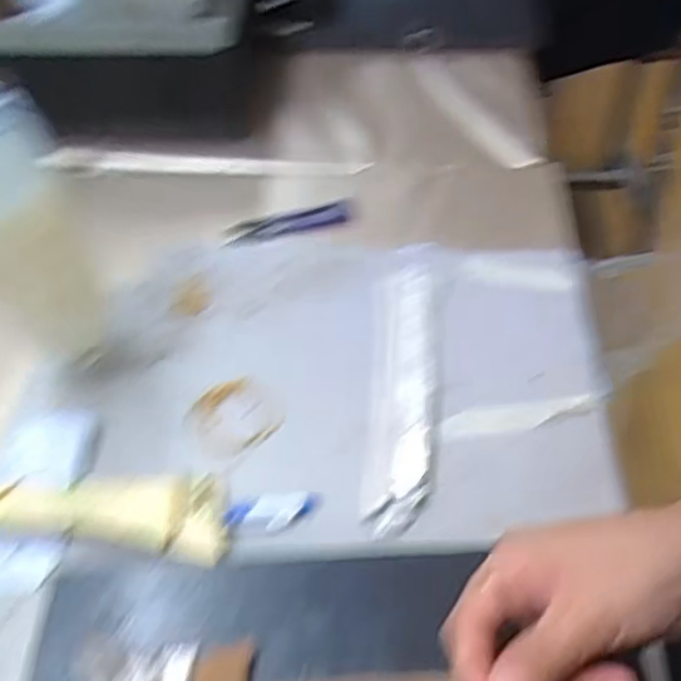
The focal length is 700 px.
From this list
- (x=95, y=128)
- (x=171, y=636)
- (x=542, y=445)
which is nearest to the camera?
(x=171, y=636)

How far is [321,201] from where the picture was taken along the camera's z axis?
1.941ft

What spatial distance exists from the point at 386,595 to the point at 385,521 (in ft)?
0.168

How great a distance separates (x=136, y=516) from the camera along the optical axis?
40.2 cm

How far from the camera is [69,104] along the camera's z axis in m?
0.610

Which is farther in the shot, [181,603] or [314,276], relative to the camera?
[314,276]

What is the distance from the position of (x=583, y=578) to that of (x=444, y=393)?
0.184 m

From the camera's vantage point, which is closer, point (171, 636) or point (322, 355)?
point (171, 636)

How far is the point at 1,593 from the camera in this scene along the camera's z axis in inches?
15.32

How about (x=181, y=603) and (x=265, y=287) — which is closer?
(x=181, y=603)

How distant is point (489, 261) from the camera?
0.531 metres

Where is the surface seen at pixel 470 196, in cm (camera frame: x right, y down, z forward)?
(11.1, -12.2, 59.6)

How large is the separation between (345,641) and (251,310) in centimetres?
24.8

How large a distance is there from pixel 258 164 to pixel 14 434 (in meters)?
0.310

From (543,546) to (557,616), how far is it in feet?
0.100

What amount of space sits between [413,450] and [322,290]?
15.2 centimetres

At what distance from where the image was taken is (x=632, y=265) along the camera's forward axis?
1.951 ft

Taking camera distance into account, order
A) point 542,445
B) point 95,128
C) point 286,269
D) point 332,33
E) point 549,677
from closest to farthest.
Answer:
point 549,677 < point 542,445 < point 286,269 < point 95,128 < point 332,33

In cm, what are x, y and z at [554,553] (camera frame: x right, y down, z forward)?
(9.2, 9.1, 30.3)

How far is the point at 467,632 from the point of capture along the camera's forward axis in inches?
11.51

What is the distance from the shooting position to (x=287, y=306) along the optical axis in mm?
517

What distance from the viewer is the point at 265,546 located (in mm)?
395

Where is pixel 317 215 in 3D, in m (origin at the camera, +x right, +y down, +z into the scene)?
(-0.018, -0.102, 0.572)
